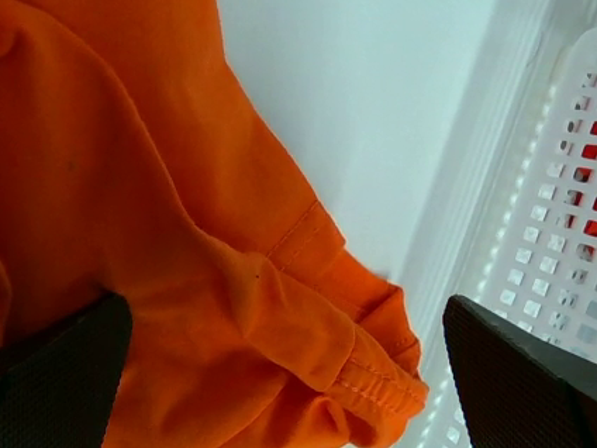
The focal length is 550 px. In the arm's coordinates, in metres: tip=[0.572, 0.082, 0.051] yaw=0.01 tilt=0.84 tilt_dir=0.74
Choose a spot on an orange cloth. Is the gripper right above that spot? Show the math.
Orange cloth: at (54, 141)
Going straight down, the gripper lands at: (264, 289)
Error right in the image ≈ -0.048 m
Error up in the image ≈ 0.045 m
Image right, in the arm's axes = (cos(yaw), sin(yaw)) = (cos(0.01), sin(0.01)) = (1.000, 0.010)
Image up, in the arm's axes = (-sin(yaw), cos(yaw)) = (-0.010, 1.000)
Move = error right × image right + error up × image up = -0.048 × (1.000, 0.010) + 0.045 × (-0.010, 1.000) = (-0.048, 0.045) m
Goal = tip + move = (0.572, 0.082) + (-0.048, 0.045) = (0.524, 0.127) m
Distance to move = √((-0.048)² + 0.045²) = 0.066 m
Lined up (within 0.02 m)? 0.066 ≥ 0.02, so no
